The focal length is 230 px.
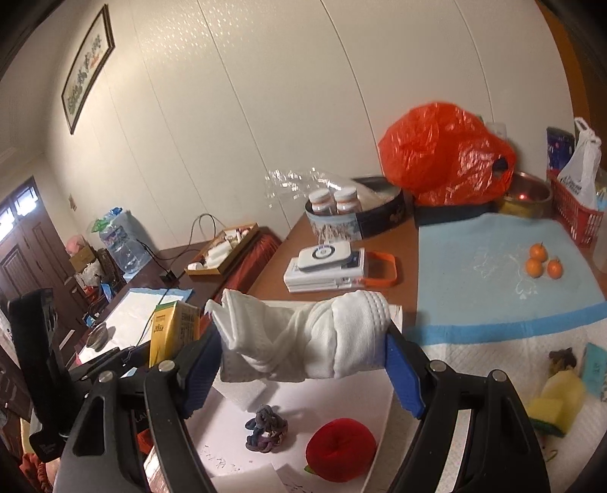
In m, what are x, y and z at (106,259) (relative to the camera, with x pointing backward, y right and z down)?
(-1.909, -2.146, 0.030)

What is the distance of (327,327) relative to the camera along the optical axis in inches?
4.25

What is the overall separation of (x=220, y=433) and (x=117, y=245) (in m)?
1.488

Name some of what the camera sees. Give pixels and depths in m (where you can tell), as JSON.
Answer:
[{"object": "teal card", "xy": [596, 370]}, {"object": "orange bag", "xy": [444, 156], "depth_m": 0.369}, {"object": "red plush ball", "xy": [340, 449], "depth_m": 0.154}, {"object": "round tin", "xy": [353, 218], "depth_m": 0.483}, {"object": "yellow-green sponge", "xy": [556, 404]}, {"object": "white box", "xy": [383, 398], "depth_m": 0.223}]

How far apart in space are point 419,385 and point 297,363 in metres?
0.058

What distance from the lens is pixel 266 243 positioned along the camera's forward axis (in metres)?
0.900

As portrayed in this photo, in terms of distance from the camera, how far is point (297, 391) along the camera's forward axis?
10.61 inches

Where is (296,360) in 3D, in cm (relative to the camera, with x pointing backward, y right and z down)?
(-10.3, -0.3, 4.9)

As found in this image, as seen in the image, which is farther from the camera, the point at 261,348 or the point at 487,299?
the point at 487,299

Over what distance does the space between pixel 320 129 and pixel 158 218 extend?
3.516ft

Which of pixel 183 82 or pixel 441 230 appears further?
pixel 183 82

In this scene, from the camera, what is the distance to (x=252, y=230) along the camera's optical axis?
35.46 inches

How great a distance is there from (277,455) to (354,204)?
1.565 ft

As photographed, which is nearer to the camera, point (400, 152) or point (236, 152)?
point (400, 152)

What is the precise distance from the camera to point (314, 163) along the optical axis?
716mm

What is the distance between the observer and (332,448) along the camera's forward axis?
0.158 m

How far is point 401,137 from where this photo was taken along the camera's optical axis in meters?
0.440

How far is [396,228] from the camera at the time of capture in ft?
1.628
